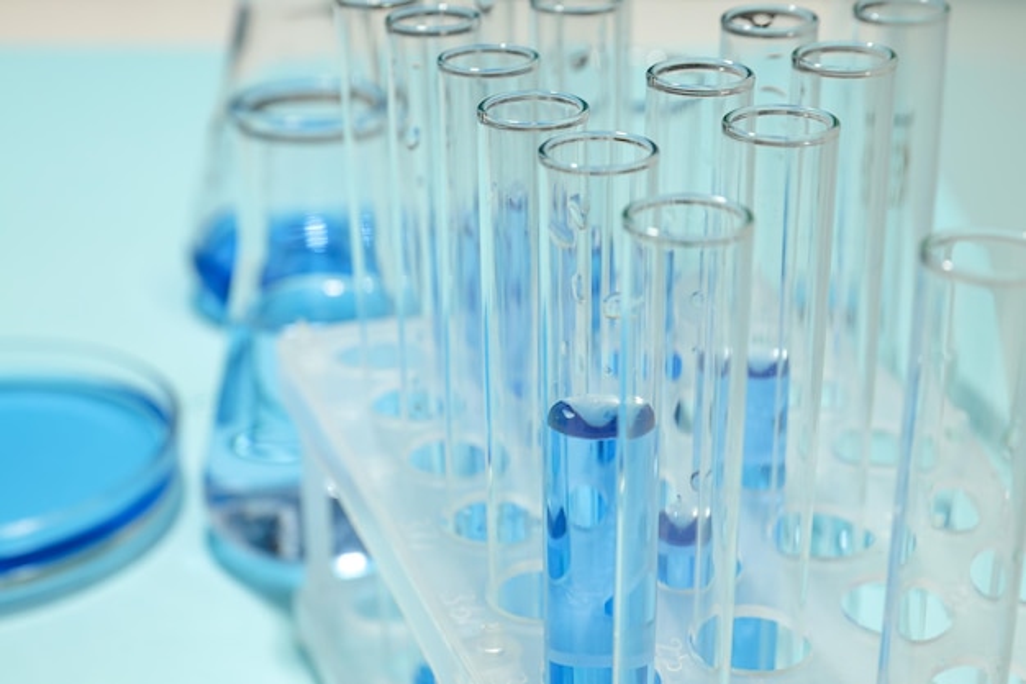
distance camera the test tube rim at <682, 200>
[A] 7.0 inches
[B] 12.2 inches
B
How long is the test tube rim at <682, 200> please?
0.6 inches
